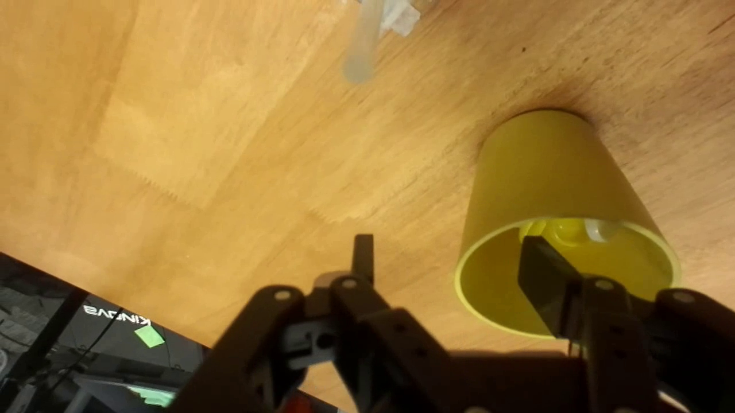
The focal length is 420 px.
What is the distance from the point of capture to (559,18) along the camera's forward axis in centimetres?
17.2

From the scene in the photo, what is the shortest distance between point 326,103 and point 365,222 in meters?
0.089

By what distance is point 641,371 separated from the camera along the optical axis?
0.081 m

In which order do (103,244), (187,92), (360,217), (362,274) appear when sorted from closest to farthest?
(362,274) < (187,92) < (360,217) < (103,244)

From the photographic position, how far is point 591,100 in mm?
193

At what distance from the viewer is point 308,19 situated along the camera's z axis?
0.191m

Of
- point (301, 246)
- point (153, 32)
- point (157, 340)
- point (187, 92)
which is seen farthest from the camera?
point (157, 340)

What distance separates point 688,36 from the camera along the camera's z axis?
16.8 cm

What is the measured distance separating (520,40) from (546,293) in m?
0.108

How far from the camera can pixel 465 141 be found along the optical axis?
221 mm

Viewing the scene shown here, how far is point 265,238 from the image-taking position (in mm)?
311

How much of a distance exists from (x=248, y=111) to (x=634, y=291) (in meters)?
0.203

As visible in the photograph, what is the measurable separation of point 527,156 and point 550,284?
55 mm

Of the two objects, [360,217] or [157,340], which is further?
[157,340]

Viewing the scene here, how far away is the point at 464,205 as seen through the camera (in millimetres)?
253

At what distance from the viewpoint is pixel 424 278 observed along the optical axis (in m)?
0.310

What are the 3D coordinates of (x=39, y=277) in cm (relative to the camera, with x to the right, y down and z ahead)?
(-85.4, 17.9, 109.2)

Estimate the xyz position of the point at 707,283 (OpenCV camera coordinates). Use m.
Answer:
(0.209, 0.046, 0.261)

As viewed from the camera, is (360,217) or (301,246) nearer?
(360,217)

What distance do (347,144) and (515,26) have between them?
103 millimetres

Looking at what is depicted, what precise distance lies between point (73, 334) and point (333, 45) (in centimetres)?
178.0

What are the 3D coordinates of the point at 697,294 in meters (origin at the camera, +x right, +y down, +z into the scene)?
(0.089, 0.023, 0.115)

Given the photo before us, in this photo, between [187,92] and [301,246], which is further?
[301,246]
